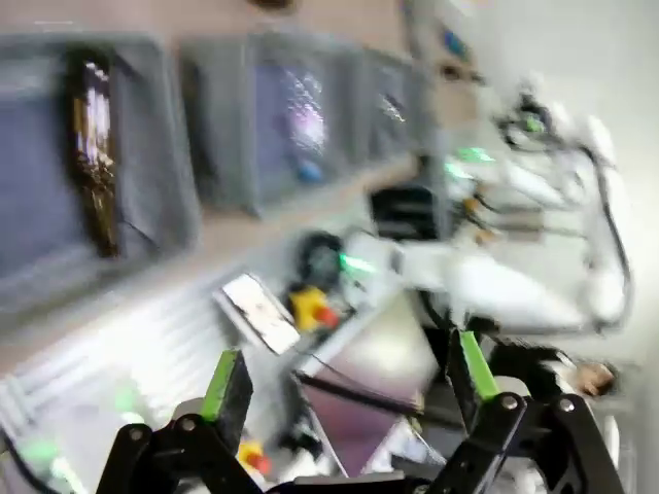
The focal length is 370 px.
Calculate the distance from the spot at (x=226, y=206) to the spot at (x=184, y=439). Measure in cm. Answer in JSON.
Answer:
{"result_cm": 37.8}
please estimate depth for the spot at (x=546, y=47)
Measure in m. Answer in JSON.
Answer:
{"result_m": 2.543}
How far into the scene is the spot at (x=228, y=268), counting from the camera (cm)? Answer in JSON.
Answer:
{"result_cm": 68.9}
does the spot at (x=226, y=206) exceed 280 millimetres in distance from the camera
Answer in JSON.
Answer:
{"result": true}
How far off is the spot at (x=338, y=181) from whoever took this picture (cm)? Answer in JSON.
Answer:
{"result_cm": 58.4}
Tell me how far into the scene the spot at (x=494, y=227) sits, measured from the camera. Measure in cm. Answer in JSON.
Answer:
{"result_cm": 247.1}
